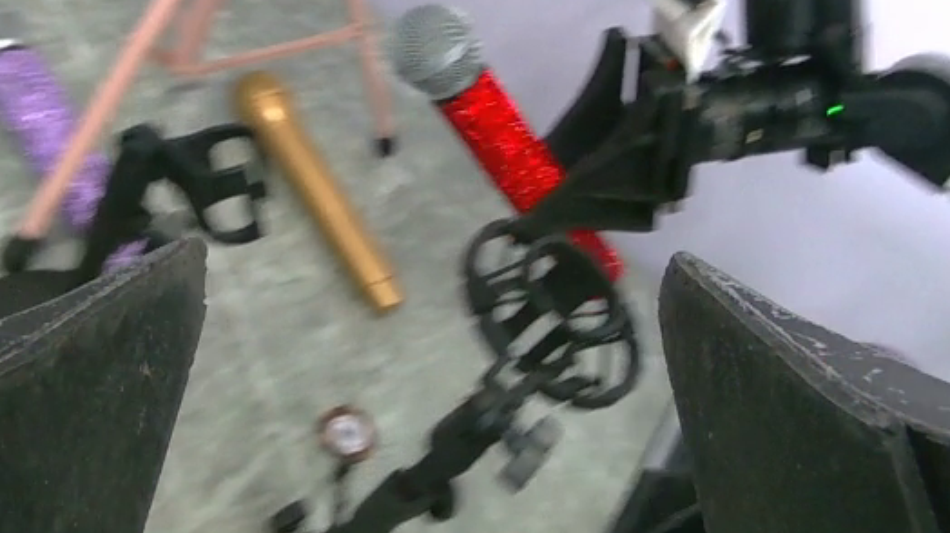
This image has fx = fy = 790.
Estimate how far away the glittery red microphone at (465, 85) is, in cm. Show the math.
True size ≈ 13.7 cm
Opposite edges: (404, 14), (553, 187)
Size in pixels = √((553 - 404)² + (187 - 14)²) = 228 px
Depth = focal length · true size / size in pixels = 790 · 13.7 / 228 = 47.5 cm
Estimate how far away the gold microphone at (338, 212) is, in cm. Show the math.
True size ≈ 22.7 cm
Opposite edges: (244, 76), (400, 301)
Size in pixels = √((400 - 244)² + (301 - 76)²) = 274 px
Depth = focal length · true size / size in pixels = 790 · 22.7 / 274 = 65.4 cm
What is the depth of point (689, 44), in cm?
43.4
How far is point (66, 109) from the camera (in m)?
0.54
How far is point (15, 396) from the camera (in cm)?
8.7
